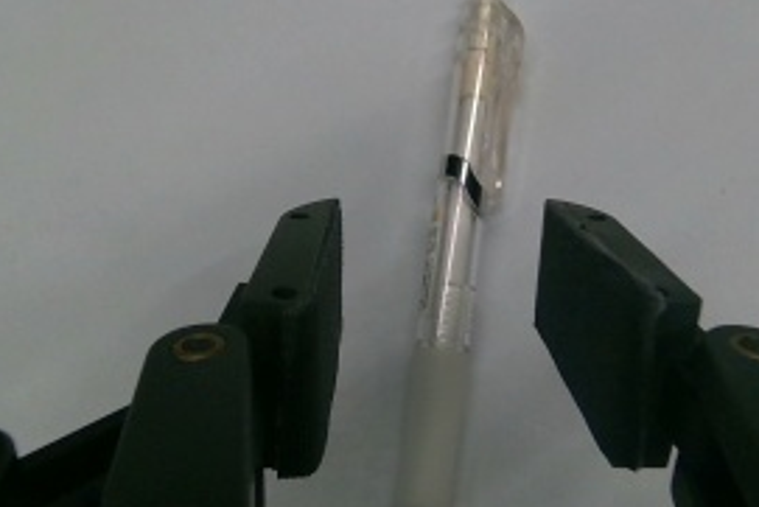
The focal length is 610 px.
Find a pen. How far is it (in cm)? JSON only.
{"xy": [488, 40], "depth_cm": 15.0}
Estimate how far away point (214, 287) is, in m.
0.14
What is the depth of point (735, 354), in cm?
6.9
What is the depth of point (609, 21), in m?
0.16
